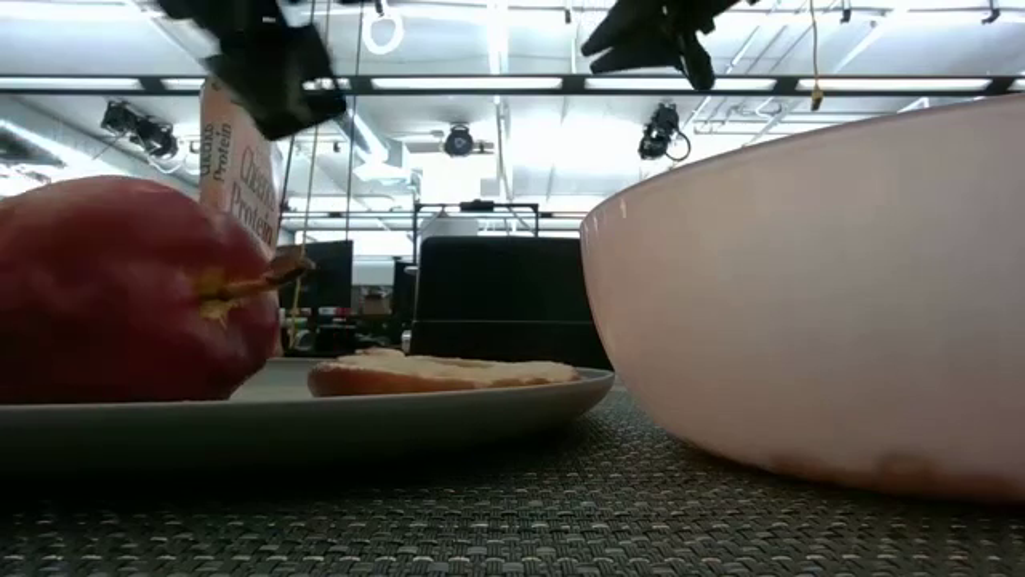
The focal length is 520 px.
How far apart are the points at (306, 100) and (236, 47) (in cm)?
5.3
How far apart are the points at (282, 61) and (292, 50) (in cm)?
1.1
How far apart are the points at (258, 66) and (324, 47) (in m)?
0.04
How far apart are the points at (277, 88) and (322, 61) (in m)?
0.06
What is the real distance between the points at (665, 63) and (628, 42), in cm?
3.9
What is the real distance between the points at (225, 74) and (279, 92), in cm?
4.1
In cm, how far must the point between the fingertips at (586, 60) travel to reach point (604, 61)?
1.7
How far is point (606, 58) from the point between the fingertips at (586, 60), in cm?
1.9
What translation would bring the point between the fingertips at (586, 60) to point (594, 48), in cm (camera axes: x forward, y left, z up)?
-1.9, -0.4, 0.1
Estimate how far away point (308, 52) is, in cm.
26.6
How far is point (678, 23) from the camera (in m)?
0.46
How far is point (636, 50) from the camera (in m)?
0.47
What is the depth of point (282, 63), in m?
0.24
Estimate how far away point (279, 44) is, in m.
0.26
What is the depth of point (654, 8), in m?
0.41
